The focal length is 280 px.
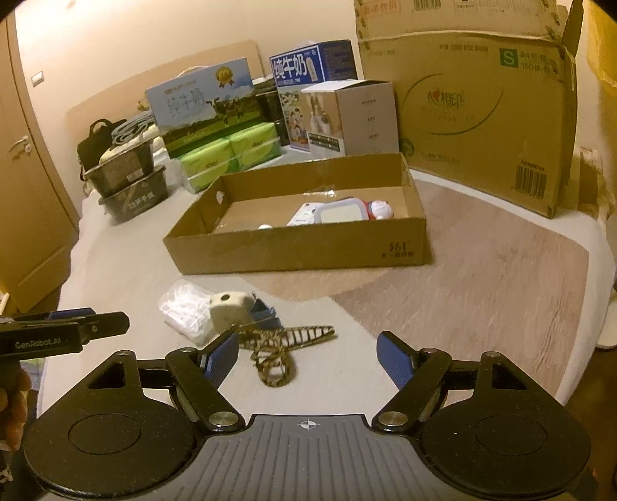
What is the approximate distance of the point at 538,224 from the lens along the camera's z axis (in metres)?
0.33

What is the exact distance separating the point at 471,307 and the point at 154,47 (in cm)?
203.6

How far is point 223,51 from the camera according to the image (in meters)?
1.46

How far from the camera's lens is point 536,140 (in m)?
0.29

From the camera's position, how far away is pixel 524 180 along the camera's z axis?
0.34 metres

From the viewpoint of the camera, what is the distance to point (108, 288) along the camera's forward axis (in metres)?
0.42

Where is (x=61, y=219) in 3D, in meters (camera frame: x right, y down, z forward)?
(-1.561, -0.300, 1.311)

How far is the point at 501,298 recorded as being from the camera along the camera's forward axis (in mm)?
259

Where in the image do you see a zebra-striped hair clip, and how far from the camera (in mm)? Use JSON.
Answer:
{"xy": [292, 337], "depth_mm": 283}

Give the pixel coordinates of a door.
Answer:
(27, 192)

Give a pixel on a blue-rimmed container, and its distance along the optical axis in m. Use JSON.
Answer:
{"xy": [339, 212], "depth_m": 0.343}

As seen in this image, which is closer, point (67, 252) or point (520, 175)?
point (520, 175)

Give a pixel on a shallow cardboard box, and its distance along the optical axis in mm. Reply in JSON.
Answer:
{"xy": [308, 251], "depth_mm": 334}

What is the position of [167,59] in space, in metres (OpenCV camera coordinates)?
(-0.879, -1.300, 1.303)

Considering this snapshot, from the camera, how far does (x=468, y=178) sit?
0.44m

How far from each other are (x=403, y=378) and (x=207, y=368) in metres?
0.07

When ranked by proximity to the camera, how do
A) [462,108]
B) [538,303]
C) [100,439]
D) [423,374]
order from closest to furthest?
[100,439] → [423,374] → [538,303] → [462,108]

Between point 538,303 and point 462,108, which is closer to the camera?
point 538,303

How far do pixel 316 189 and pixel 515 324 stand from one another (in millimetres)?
391

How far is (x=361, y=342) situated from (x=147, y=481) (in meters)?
0.24

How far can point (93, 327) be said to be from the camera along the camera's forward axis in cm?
16.1
